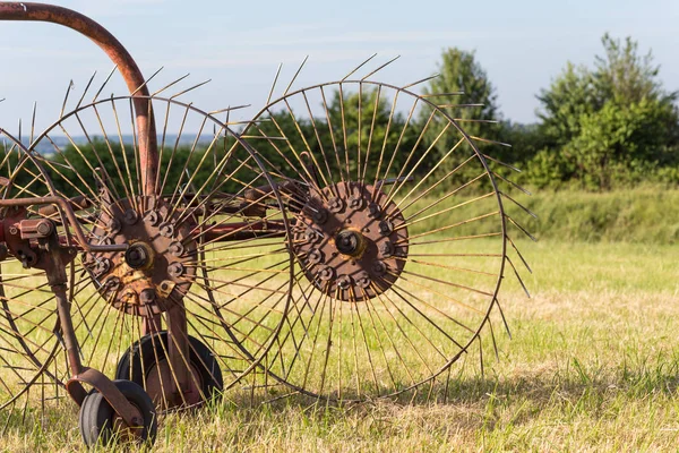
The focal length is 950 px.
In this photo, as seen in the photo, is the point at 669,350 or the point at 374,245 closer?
the point at 374,245

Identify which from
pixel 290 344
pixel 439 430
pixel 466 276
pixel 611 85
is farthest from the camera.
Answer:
pixel 611 85

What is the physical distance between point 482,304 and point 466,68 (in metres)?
22.9

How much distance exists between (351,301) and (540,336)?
2.60 meters

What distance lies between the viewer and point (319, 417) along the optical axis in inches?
191

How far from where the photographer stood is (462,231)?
58.2 ft

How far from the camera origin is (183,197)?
178 inches

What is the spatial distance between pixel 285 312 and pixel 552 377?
2385 millimetres

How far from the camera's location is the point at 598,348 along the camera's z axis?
22.2 feet

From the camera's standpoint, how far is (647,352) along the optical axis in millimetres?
6539

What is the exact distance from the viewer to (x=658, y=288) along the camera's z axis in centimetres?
1047

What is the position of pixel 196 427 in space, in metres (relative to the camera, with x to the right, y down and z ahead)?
(-0.67, 0.95, 4.46)

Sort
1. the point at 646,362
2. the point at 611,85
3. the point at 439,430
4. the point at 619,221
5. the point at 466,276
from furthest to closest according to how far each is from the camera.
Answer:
the point at 611,85 > the point at 619,221 > the point at 466,276 > the point at 646,362 > the point at 439,430

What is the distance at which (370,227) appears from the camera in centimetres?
495

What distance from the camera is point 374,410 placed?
4816mm

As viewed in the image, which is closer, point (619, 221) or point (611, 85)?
point (619, 221)

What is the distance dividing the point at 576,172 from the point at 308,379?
73.6ft

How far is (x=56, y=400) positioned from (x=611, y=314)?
520 cm

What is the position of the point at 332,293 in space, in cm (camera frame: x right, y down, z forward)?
(-4, 36, 502)

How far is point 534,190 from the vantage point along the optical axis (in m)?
23.3

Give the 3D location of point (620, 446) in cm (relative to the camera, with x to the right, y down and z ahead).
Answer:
(131, 103, 443)

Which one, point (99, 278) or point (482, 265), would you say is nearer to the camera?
point (99, 278)

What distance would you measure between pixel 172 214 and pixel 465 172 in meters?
23.4
